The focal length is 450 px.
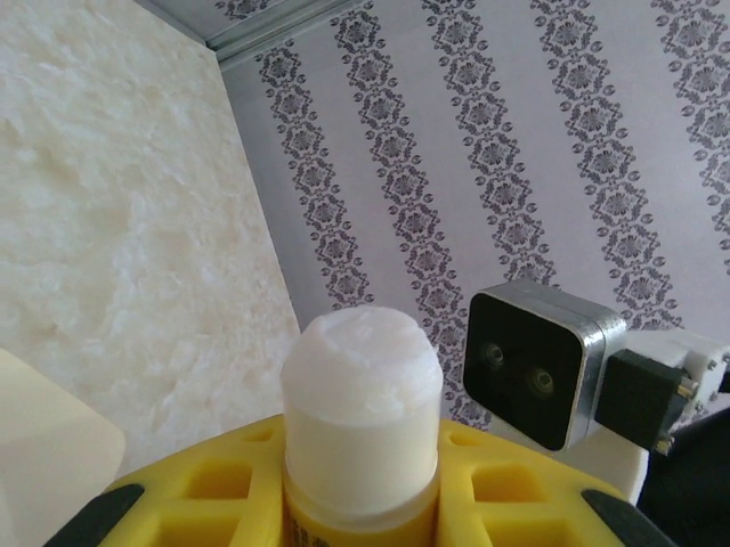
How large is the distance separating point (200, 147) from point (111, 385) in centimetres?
32.4

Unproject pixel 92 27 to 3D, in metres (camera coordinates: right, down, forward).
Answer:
(-0.254, -0.240, 0.427)

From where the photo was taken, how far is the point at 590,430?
129 millimetres

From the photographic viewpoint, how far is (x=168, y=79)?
52.8cm

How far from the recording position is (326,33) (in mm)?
682

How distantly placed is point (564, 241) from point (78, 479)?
0.61m

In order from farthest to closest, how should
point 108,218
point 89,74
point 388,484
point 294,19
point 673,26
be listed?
point 294,19
point 673,26
point 89,74
point 108,218
point 388,484

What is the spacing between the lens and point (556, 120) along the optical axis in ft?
2.01

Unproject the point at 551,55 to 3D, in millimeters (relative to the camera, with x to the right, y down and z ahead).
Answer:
(264, -303, 605)

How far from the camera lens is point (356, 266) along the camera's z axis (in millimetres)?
707

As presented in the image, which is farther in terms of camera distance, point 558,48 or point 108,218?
point 558,48

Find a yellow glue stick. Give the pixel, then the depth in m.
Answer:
(362,399), 0.055 m

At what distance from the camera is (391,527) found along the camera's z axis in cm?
6.0

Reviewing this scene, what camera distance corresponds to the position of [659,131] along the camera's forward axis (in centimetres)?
58.1

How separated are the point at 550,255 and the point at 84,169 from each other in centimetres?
56.8

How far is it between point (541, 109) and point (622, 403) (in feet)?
1.93

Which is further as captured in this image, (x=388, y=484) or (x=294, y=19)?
(x=294, y=19)

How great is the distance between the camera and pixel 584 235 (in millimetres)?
618
